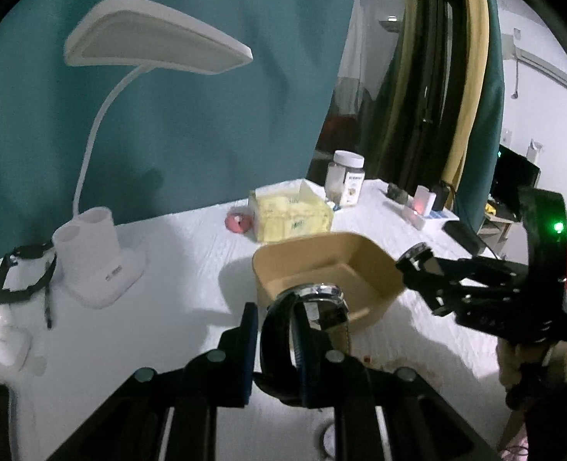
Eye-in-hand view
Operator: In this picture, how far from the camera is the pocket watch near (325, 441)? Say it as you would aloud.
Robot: one hundred twenty-nine millimetres
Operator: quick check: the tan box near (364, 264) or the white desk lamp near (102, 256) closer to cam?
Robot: the white desk lamp
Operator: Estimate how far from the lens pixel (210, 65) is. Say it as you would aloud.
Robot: one hundred forty-nine millimetres
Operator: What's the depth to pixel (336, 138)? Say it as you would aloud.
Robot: one thousand three hundred eighty-one millimetres
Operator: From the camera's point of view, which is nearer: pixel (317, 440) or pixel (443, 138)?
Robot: pixel (317, 440)
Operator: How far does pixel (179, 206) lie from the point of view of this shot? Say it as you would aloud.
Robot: three hundred ninety-five millimetres
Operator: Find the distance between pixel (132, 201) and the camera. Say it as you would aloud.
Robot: three hundred thirty-four millimetres
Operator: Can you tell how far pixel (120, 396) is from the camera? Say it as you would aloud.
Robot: forty-nine millimetres
